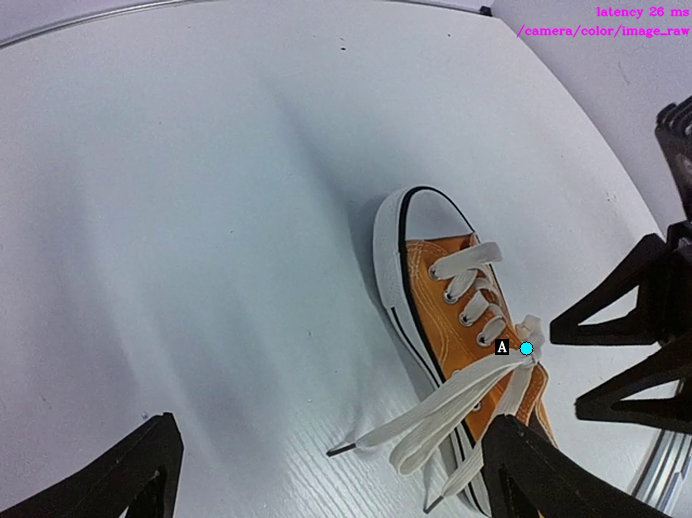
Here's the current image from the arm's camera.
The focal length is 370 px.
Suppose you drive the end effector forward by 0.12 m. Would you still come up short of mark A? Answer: No
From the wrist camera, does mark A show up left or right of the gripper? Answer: Right
